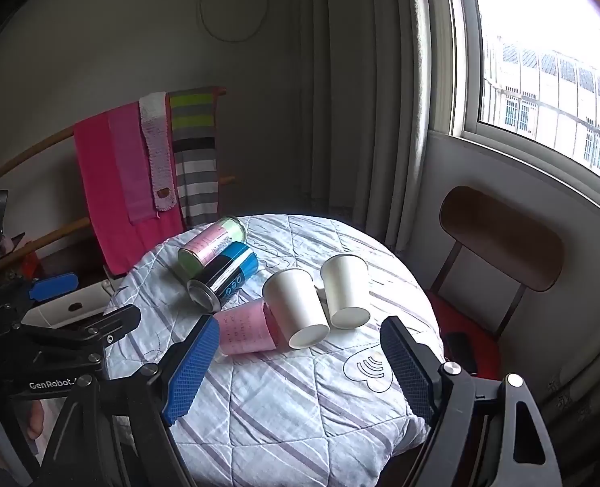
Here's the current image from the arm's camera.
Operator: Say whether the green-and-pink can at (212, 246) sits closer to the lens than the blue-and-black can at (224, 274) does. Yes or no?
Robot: No.
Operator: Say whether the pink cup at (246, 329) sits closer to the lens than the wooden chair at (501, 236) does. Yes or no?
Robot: Yes.
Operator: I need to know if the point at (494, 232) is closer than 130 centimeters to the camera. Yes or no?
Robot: Yes.
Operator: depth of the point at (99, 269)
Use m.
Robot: That's 1.000 meters.
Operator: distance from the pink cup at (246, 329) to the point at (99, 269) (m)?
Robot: roughly 1.249 meters
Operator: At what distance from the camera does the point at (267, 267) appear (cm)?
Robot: The depth is 43.3 centimeters.
